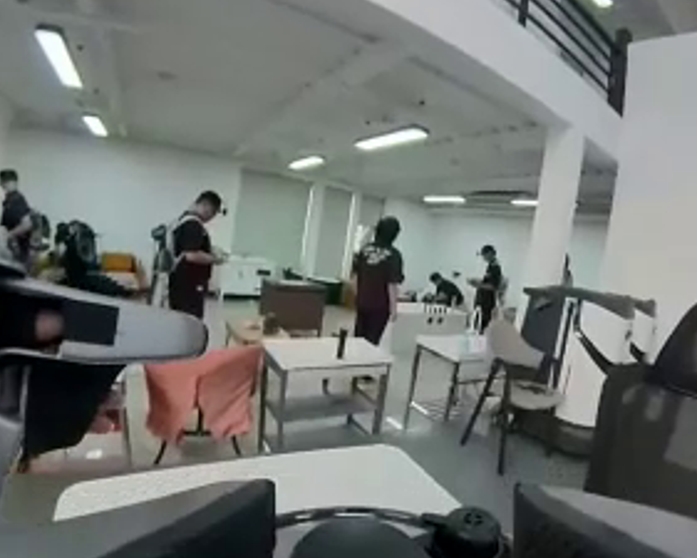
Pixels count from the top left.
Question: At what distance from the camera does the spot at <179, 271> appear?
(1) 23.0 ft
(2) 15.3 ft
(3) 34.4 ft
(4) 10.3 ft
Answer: (4)

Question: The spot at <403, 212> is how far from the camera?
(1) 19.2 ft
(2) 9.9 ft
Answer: (1)

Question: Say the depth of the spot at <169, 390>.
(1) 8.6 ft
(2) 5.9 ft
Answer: (2)

